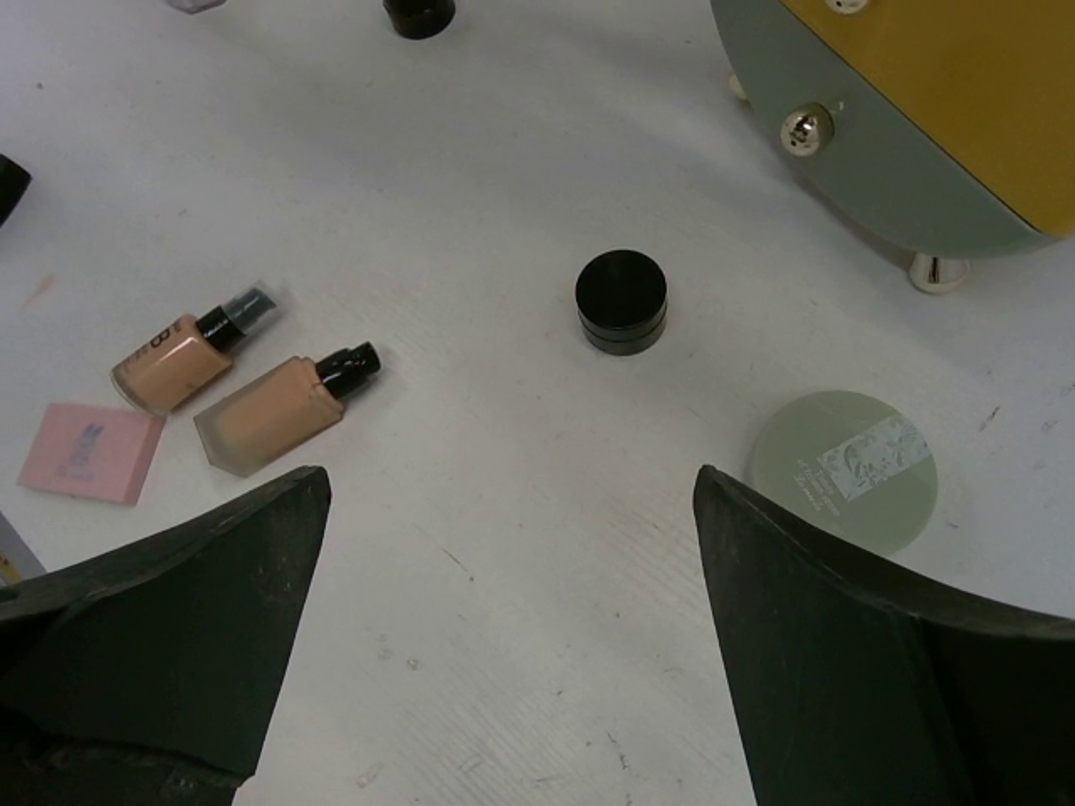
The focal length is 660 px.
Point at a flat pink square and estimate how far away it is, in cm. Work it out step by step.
Location: (93, 450)
Edge pixels: (83, 497), (98, 407)
Size in pixels = √((98 - 83)² + (497 - 407)²) = 91 px
Actual size ≈ 5.3 cm
Depth = focal length · actual size / size in pixels = 660 · 5.3 / 91 = 38.4 cm
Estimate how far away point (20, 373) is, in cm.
41.2
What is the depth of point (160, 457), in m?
0.374
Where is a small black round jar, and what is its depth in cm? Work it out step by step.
Location: (620, 301)
Edge pixels: (621, 249), (621, 355)
Size in pixels = 355 - 249 = 106 px
Actual size ≈ 5.3 cm
Depth = focal length · actual size / size in pixels = 660 · 5.3 / 106 = 33.0 cm
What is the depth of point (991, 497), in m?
0.294
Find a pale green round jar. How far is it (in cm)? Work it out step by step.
Location: (845, 471)
Edge pixels: (768, 423), (934, 506)
Size in pixels = √((934 - 768)² + (506 - 423)²) = 186 px
Actual size ≈ 7.4 cm
Depth = focal length · actual size / size in pixels = 660 · 7.4 / 186 = 26.3 cm
